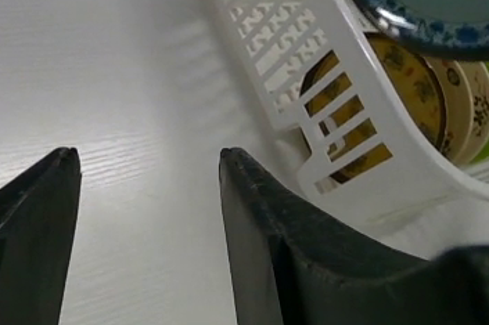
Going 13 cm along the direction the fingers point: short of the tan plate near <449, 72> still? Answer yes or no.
yes

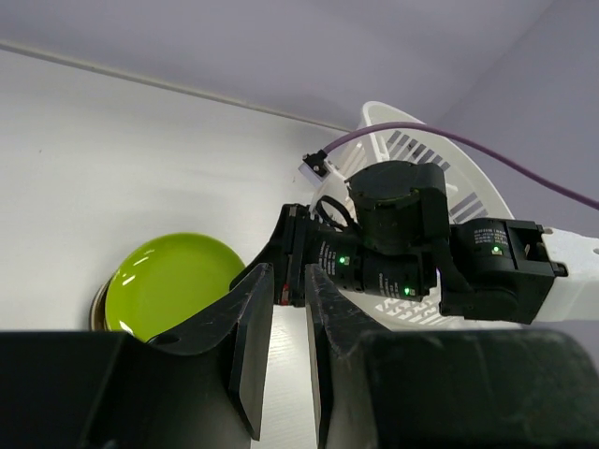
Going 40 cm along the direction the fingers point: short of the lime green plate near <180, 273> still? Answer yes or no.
no

